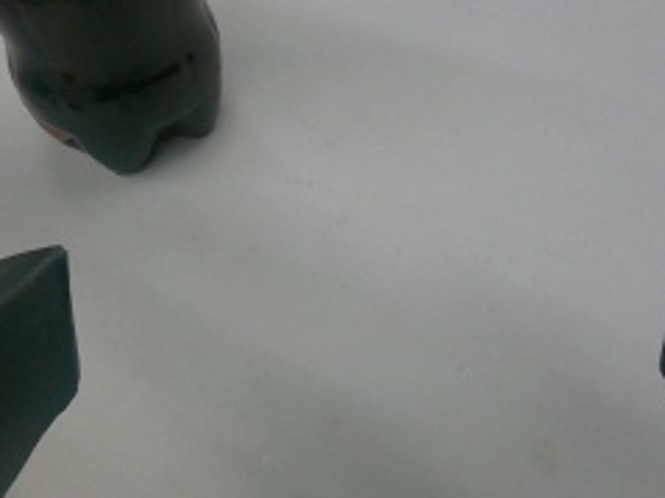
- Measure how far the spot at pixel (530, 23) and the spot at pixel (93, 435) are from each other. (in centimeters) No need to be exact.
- 20 centimetres
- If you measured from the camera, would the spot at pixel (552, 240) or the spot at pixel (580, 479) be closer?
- the spot at pixel (580, 479)
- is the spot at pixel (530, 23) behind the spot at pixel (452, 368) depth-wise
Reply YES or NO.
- YES
